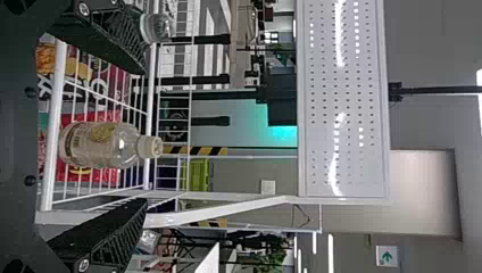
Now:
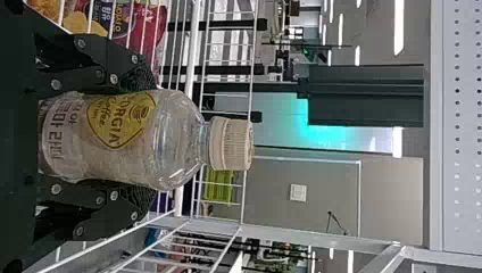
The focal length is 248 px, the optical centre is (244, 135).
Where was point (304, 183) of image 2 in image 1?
[272, 179]
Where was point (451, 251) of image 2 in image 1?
[310, 196]
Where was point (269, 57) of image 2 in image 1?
[246, 62]
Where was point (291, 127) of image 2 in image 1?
[256, 129]
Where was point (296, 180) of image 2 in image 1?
[265, 176]
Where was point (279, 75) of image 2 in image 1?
[255, 79]
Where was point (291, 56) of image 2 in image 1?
[267, 60]
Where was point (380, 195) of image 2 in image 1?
hidden
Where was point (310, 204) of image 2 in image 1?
hidden
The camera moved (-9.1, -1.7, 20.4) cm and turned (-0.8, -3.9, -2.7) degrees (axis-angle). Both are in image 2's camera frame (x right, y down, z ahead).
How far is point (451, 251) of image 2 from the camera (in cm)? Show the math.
In image 1: (310, 196)
Lens distortion: small
With the camera's turn undone = (310, 196) rotated by (0.8, 3.9, 2.7) degrees = (325, 197)
Shift in x = 325 - 451 = -126 px
Pixels from centre = 325 - 244 = 81 px
Depth = (focal length * move right - pixels from centre * move ahead) / shift = (248 * (-9.1) - 81 * 20.4) / (-126) = (-2256.8 - 1652.4) / (-126) = -3909.2 / (-126) = 31.0 cm
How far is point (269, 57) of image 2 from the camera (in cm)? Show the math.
In image 1: (246, 62)
Lens distortion: small
With the camera's turn undone = (246, 62) rotated by (0.8, 3.9, 2.7) degrees = (267, 59)
Shift in x = 267 - 269 = -2 px, too small to triangulate
Depth by eye ~ 727.1 cm
